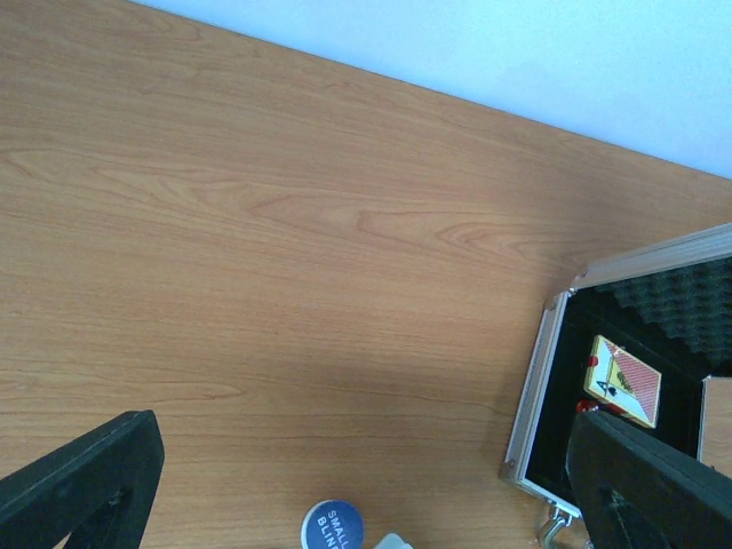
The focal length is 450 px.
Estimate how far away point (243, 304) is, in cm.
39.0
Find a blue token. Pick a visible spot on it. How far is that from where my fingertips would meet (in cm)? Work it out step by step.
Where the fingertips would meet: at (365, 437), depth ≈ 9.5 cm
Blue token: at (334, 523), depth ≈ 35.0 cm
Forward = object depth - fingertip depth = 35.0 - 9.5 = 25.5 cm
Right of the fingertips ≈ -2.2 cm
Down from the fingertips ≈ 16.0 cm
Total distance = sqrt(forward^2 + right^2 + down^2) = sqrt(25.5^2 + (-2.2)^2 + 16.0^2) = 30.2 cm
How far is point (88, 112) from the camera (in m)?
0.399
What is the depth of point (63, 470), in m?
0.066
